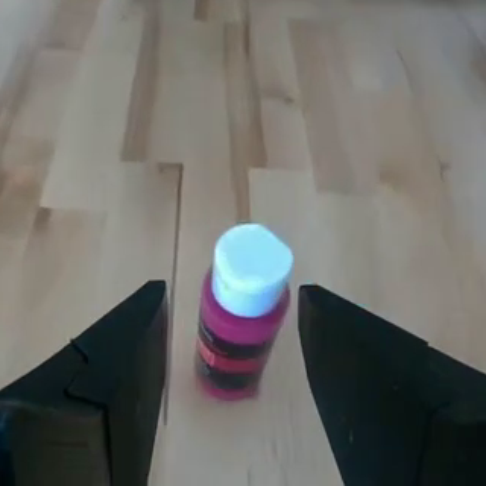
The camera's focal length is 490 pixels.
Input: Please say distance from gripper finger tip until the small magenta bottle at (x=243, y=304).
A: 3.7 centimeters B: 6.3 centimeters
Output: B
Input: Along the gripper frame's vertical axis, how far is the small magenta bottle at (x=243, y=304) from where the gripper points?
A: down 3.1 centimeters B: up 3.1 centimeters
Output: A
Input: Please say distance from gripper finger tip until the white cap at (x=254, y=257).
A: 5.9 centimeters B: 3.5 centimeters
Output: A
